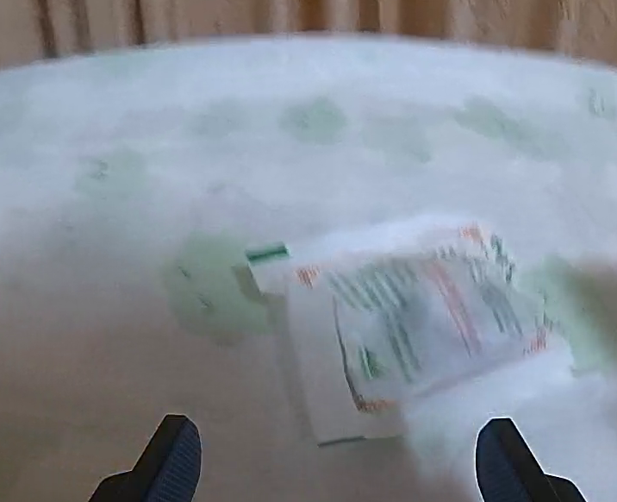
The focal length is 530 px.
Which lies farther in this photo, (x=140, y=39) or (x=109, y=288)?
(x=140, y=39)

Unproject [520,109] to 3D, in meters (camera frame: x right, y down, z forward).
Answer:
(0.157, -0.108, 0.366)

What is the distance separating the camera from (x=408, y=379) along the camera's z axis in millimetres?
172

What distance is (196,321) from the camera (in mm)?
209

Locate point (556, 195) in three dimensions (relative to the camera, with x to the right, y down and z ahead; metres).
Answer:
(0.140, -0.033, 0.278)

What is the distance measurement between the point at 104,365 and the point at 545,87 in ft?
1.230

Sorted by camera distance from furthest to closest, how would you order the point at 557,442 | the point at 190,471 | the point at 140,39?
the point at 140,39
the point at 557,442
the point at 190,471

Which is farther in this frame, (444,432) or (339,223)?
(339,223)

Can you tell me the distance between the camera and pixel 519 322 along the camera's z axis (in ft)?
0.596

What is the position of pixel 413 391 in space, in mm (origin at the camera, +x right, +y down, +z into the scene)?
(35, 46, 170)

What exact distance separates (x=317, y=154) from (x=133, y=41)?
596mm

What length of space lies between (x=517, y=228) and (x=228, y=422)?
172mm

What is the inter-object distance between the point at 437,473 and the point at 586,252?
0.148 metres

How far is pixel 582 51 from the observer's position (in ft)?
2.613

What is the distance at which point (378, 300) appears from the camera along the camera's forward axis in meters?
0.189

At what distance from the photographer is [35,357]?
0.193 m

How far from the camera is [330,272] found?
19.8 cm

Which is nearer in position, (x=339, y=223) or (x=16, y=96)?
(x=339, y=223)

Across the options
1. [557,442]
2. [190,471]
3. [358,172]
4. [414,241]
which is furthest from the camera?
[358,172]

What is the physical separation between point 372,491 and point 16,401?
136 millimetres

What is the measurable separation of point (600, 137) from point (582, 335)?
0.207 meters

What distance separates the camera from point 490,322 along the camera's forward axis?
179mm

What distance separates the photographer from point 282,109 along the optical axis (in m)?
0.356
